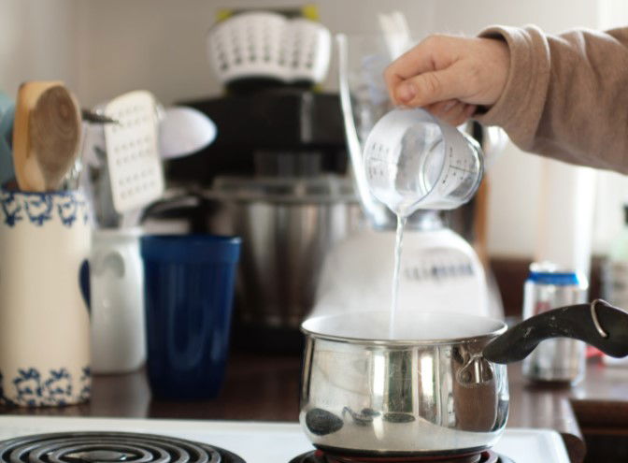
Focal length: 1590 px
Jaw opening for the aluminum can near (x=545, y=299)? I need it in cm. 6.7 cm.
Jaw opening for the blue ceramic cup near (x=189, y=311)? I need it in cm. 8.1 cm.
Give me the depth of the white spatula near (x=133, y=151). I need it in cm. 163.6 cm.
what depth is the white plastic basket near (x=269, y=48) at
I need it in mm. 1899 mm.
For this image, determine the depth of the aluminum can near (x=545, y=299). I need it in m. 1.652 m.
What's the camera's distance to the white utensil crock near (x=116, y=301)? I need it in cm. 161.4 cm.
